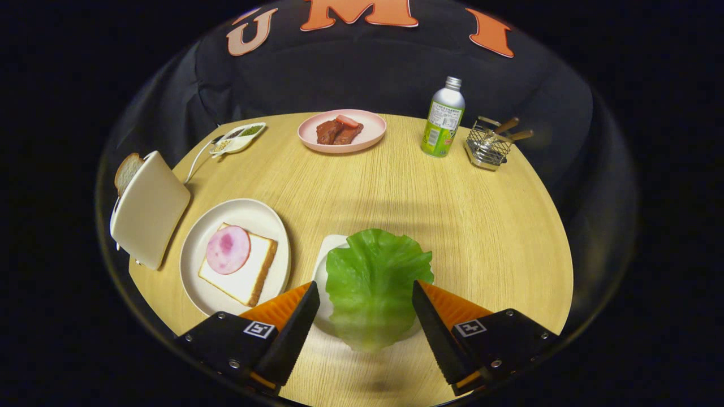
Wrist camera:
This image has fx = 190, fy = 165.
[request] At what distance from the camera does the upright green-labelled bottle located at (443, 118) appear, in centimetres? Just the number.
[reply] 26.8
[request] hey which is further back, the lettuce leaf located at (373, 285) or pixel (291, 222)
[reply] pixel (291, 222)
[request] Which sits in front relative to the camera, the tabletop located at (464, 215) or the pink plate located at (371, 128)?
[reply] tabletop
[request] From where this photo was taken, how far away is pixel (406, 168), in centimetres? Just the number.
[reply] 32.4
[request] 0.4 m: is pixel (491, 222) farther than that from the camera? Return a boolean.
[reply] false
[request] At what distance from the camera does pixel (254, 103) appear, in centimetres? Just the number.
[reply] 60.3
